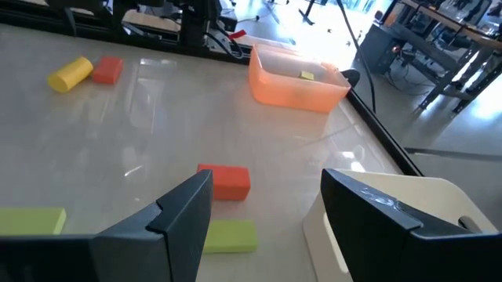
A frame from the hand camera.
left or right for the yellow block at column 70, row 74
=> left
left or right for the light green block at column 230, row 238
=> left
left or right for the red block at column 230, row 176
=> left
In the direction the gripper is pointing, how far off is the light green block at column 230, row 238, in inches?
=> 4.2 inches
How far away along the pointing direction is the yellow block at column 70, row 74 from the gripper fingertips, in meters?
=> 0.267 meters
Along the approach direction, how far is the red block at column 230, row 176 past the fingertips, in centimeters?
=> 16.0 centimeters
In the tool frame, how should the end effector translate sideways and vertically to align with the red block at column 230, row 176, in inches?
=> left by 1.2 inches, down by 3.4 inches
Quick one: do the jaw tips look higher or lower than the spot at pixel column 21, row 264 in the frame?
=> higher
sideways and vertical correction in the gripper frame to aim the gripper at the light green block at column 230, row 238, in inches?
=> left by 1.1 inches, down by 4.9 inches
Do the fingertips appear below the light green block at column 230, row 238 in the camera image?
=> no
